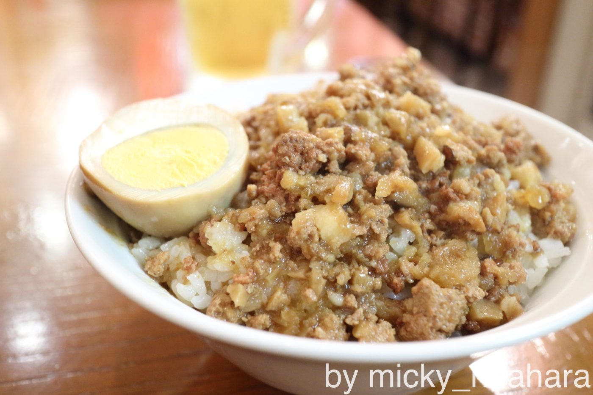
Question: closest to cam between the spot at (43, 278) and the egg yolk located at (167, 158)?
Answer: egg yolk located at (167, 158)

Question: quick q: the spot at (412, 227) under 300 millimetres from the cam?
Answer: Yes

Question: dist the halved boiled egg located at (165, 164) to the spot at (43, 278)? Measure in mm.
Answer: 78

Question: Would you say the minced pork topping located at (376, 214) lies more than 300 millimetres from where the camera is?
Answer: No

